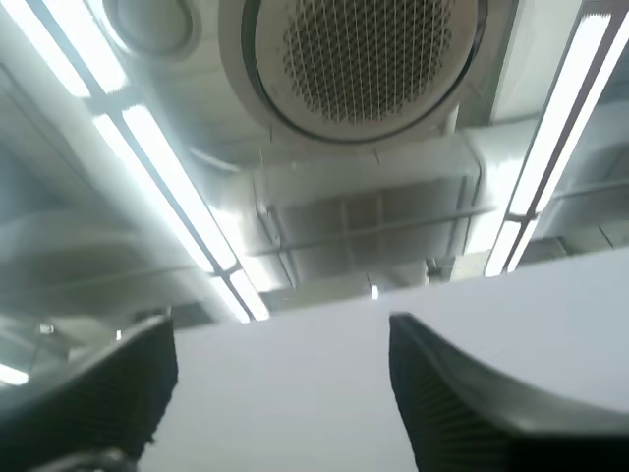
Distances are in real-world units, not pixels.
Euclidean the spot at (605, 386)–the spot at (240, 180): 2.26m.
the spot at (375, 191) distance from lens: 2.30m.
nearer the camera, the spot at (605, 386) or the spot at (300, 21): The spot at (605, 386).
